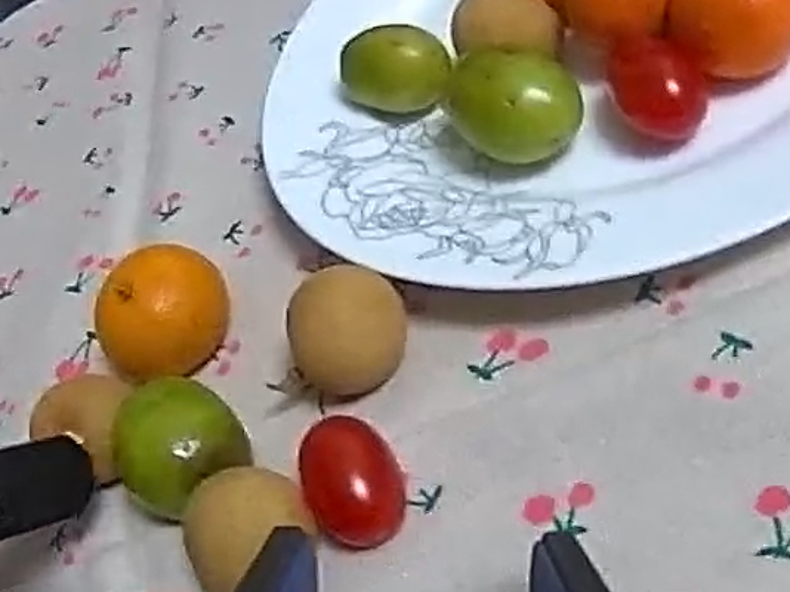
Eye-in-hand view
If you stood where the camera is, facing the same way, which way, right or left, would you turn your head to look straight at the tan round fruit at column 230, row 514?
Left

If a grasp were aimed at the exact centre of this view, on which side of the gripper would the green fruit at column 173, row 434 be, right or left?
Left

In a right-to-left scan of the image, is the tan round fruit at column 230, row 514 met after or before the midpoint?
After

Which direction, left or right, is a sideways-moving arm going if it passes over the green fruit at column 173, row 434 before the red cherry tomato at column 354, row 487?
Right

